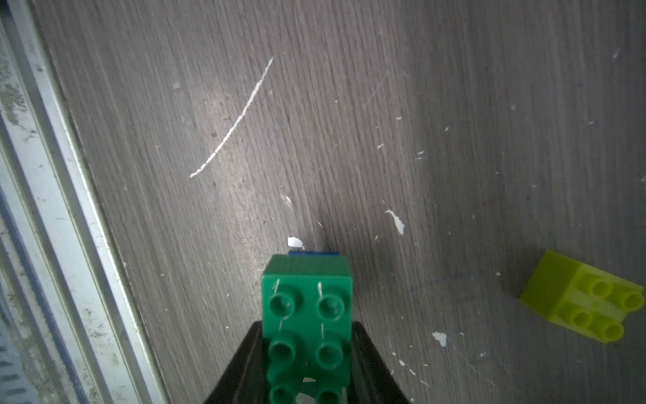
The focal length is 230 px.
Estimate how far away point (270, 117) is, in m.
0.127
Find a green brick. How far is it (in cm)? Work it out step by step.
Pixel: (306, 285)
Edge pixels: (262, 329), (351, 329)
Size in the image = 351 - 262 = 89 px
True size ≈ 3.1 cm
Distance = focal length * true size / size in the image = 230 * 3.1 / 89 = 8.0 cm
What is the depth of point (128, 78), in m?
0.131
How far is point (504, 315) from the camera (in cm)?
13.3
